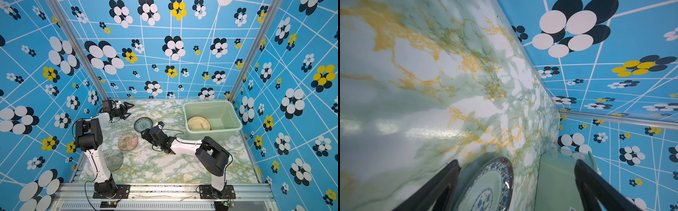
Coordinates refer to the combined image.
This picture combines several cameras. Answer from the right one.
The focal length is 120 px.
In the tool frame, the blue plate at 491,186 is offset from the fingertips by 0.042 metres to the left, 0.140 metres down and 0.062 metres forward.
